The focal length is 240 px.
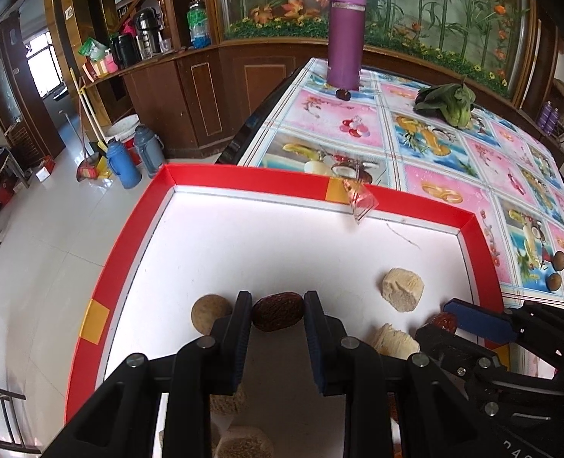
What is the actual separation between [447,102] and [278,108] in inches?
11.13

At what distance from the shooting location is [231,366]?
68 millimetres

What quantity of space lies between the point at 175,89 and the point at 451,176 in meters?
1.333

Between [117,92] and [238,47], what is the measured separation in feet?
3.596

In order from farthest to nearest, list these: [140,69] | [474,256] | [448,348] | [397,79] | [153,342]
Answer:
1. [140,69]
2. [397,79]
3. [474,256]
4. [153,342]
5. [448,348]

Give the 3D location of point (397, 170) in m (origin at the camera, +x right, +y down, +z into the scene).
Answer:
(0.122, -0.062, 0.221)

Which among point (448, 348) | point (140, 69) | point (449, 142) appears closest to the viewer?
point (448, 348)

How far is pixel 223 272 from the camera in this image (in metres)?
0.142

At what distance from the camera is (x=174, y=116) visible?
1.195 m

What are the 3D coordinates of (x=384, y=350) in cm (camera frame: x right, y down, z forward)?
(5.1, 5.8, 9.5)

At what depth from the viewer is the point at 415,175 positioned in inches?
8.59

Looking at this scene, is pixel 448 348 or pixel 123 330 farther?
pixel 123 330

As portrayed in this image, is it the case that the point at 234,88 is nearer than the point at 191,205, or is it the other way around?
the point at 191,205

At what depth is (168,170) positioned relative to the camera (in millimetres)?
162

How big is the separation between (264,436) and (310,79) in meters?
0.472

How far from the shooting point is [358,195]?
15.0 centimetres

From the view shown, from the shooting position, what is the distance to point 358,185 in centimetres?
15.3

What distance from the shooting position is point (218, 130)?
137.3 cm

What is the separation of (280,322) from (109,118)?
77.88 inches

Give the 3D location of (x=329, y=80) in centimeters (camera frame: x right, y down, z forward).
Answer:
(8.9, -27.5, 36.5)

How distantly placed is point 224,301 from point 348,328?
72mm

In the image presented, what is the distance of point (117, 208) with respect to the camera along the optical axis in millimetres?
1226

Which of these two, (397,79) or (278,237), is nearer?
(278,237)
